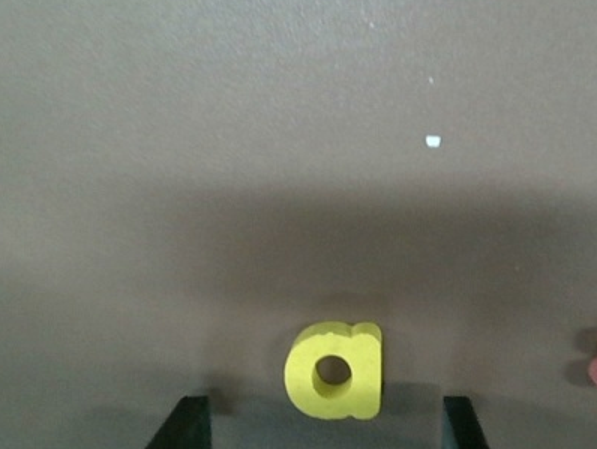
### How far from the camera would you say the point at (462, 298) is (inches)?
5.9in

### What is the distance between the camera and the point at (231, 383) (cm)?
16.2cm

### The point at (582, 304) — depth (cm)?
14.6cm

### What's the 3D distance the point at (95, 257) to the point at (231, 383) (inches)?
1.9in

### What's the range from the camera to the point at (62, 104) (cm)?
15.0cm

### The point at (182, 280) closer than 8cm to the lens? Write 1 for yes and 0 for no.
0

